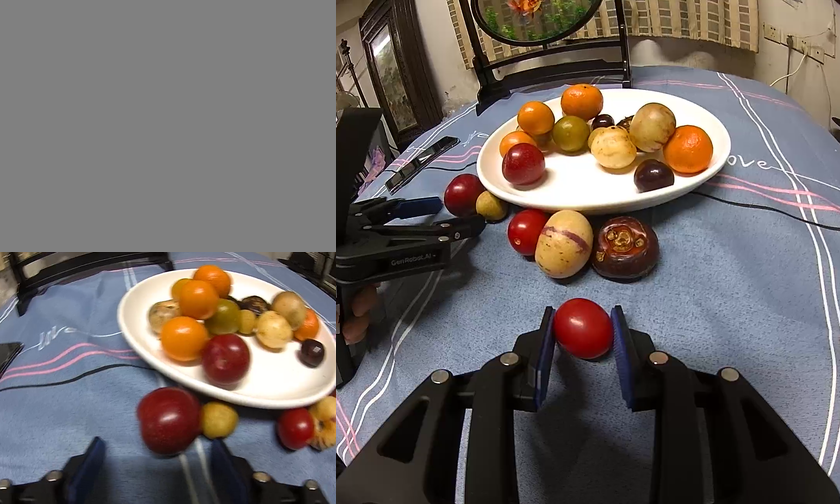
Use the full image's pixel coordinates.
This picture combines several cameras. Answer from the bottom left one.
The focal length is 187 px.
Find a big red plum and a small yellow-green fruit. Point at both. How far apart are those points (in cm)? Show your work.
Big red plum: at (168, 421), depth ≈ 9.6 cm
Small yellow-green fruit: at (218, 419), depth ≈ 10.8 cm
Gap across the image ≈ 3.1 cm
Depth gap = 10.8 − 9.6 = 1.2 cm
Straight-line distance = √(gap across the image² + depth gap²) = √(3.1² + 1.2²) = 3.3 cm
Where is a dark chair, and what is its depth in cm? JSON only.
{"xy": [84, 261], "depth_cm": 32.6}
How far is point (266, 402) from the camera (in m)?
0.099
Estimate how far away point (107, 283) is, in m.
0.305
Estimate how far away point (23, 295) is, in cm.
29.8
